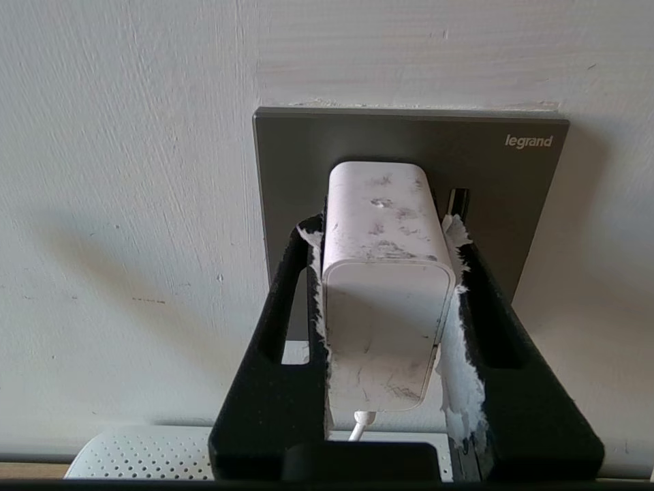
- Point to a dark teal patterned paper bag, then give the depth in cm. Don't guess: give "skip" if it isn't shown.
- skip
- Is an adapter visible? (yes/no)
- Yes.
